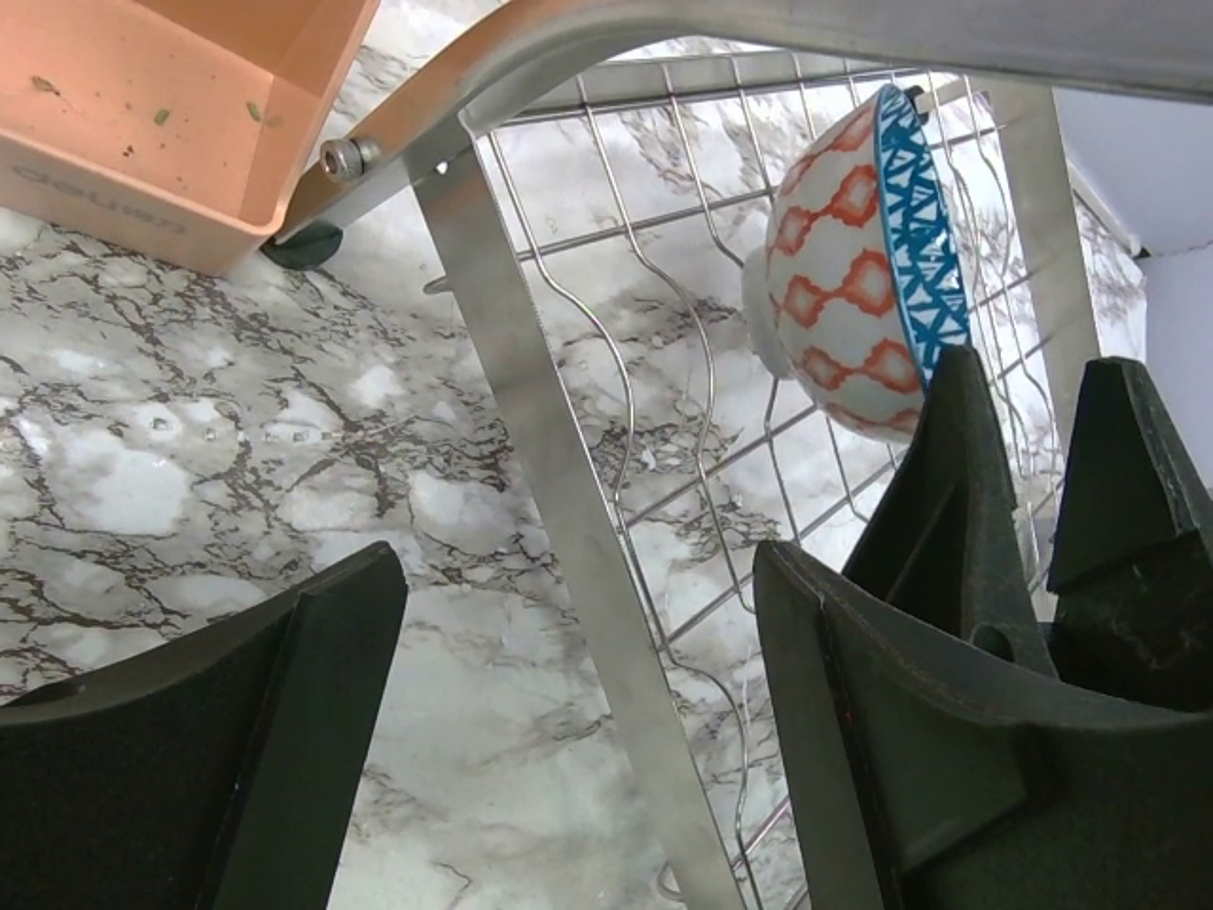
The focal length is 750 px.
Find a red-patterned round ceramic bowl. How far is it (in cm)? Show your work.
Pixel: (853, 292)
Edge pixels: (817, 141), (887, 438)
Apparent size = √((887 - 817)² + (438 - 141)²) = 305 px
True size ≈ 9.0 cm
Distance from the camera = focal length × true size / apparent size = 750 × 9.0 / 305 = 22.1 cm
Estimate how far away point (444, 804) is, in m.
0.23
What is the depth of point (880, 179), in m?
0.19
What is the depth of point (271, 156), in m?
0.19
